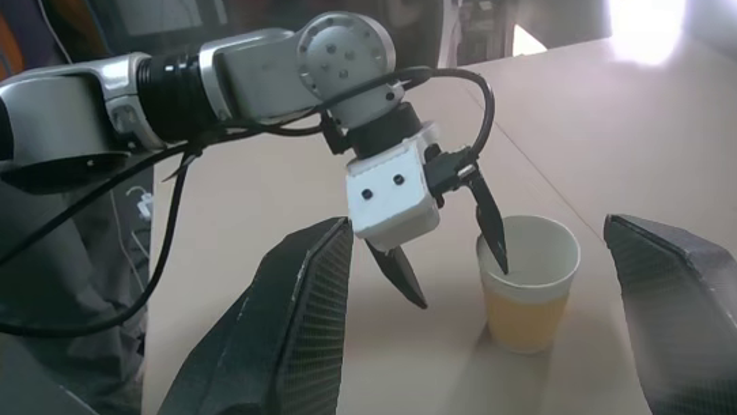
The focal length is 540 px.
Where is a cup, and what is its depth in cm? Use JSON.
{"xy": [528, 289], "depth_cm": 34.3}
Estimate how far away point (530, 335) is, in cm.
38.1
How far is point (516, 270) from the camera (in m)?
0.396
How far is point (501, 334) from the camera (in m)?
0.389
